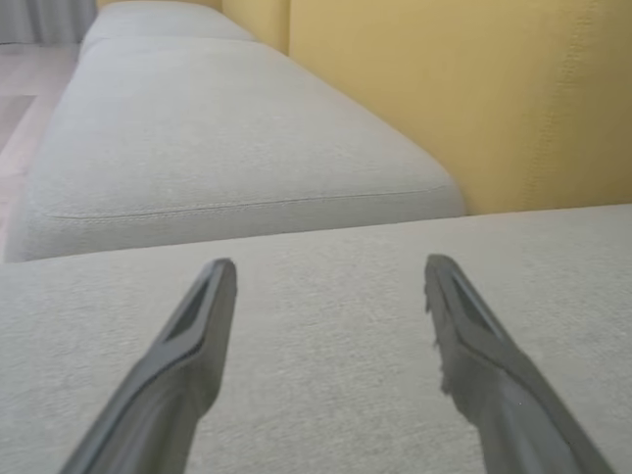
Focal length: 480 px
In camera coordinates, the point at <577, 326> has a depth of 29.7 centimeters.
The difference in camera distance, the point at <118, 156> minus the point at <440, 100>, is -18.3 centimeters.
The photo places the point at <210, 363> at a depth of 8.4 centimeters.
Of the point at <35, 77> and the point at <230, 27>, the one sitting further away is the point at <35, 77>.
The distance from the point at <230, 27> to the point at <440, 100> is 131.2 centimeters.
